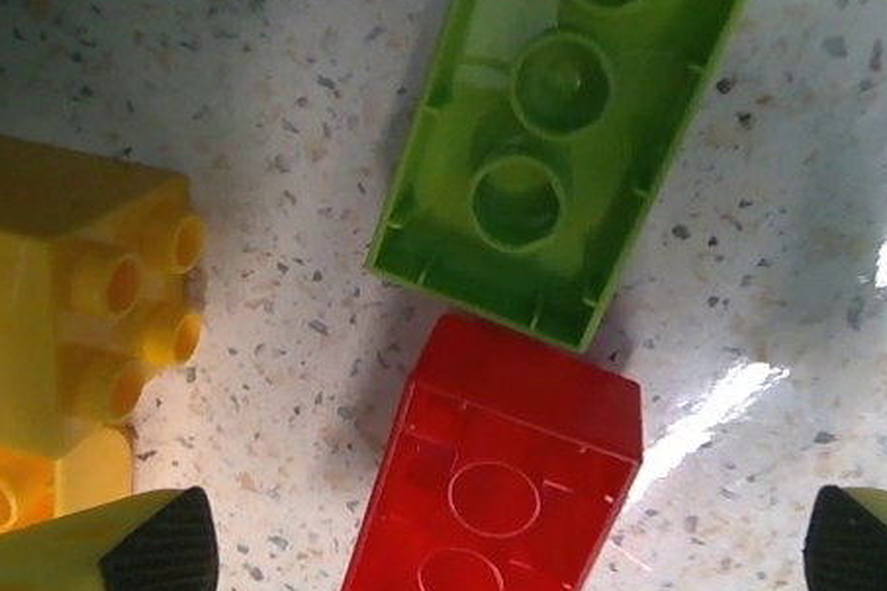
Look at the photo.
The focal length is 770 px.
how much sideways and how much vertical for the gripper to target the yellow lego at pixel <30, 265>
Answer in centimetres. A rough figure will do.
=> 6 left, then 3 up
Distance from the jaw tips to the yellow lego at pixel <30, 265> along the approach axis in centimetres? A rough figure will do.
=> 1
